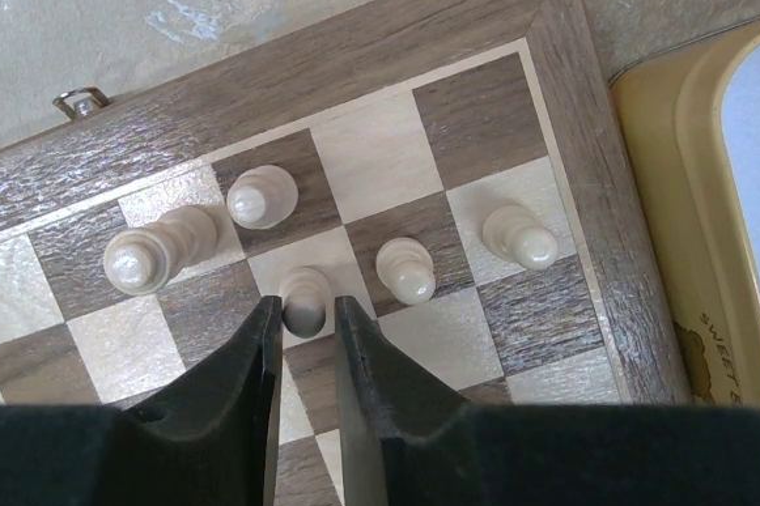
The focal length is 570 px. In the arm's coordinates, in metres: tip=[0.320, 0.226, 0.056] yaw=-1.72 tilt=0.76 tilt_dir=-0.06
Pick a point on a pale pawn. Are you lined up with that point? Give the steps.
Pale pawn: pixel (304, 292)
Where the gripper would land if it went straight down: (307, 307)
Error right in the picture ≈ -0.001 m
Error up in the picture ≈ 0.003 m
Picture right, in the arm's axes = (cos(yaw), sin(yaw)) = (cos(-1.72), sin(-1.72)) = (-0.149, -0.989)
Picture up, in the arm's axes = (-sin(yaw), cos(yaw)) = (0.989, -0.149)
Move = error right × picture right + error up × picture up = -0.001 × (-0.149, -0.989) + 0.003 × (0.989, -0.149) = (0.003, 0.001) m
New position = tip + move = (0.320, 0.226) + (0.003, 0.001) = (0.323, 0.227) m
Length of the move = √(0.003² + 0.001²) = 0.003 m
Lined up (within 0.02 m)? 0.003 < 0.02, so yes
